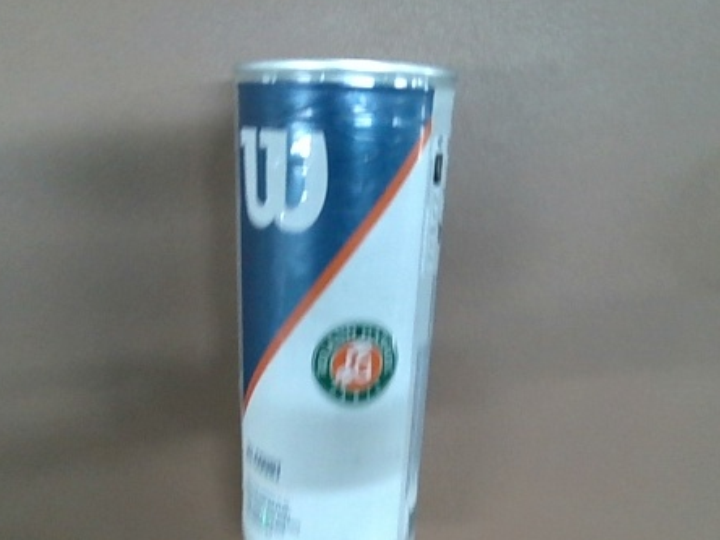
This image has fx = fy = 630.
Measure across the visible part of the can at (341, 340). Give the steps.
Actual size ~ 7.0 cm
Opposite edges: (240, 340), (430, 340)
Apparent size = 430 - 240 = 190 px
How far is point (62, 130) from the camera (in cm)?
25.5
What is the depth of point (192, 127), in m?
0.256
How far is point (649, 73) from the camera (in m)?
0.251
